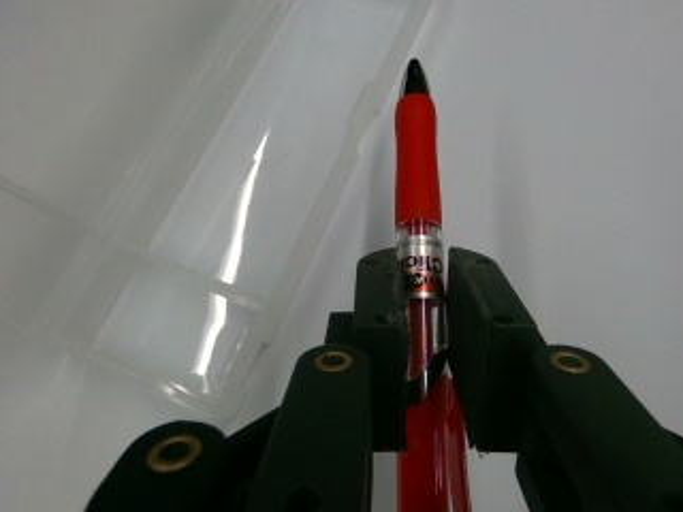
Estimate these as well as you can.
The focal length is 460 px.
[request] Give the depth of the red pen located at (417,161) relative to the camera.
[reply] 10.3 centimetres
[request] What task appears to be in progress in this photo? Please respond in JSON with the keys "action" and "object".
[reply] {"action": "gripping", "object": "pen"}
[request] What depth does the camera see the spot at pixel (33,190) at?
[reply] 18.6 centimetres
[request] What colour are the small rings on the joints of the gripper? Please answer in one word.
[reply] Gold
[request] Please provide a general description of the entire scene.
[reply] A dark gripper holds a red pen with a black tip between its two jaws. To the left of the pen lies a clear plastic container that reflects the light. Both are seen against a plain, pale surface.
[request] How far from the camera would you say the spot at pixel (240,173) is?
[reply] 20.8 centimetres
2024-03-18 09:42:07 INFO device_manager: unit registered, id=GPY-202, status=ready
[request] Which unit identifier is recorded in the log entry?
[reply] GPY-202
